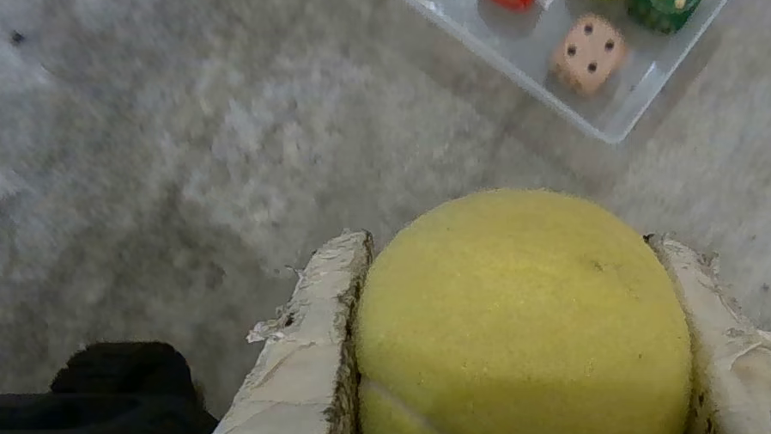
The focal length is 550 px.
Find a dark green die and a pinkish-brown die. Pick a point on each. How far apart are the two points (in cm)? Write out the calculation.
Dark green die: pixel (668, 4), depth ≈ 42.8 cm
Pinkish-brown die: pixel (591, 51), depth ≈ 43.6 cm
Gap in the image plane ≈ 6.8 cm
Depth gap = 43.6 - 42.8 = 0.8 cm
Total distance = √(gap in the image plane² + depth gap²) = √(6.8² + 0.8²) = 6.8 cm
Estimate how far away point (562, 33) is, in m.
0.481
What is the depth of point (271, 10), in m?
0.495
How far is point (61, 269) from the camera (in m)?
0.541
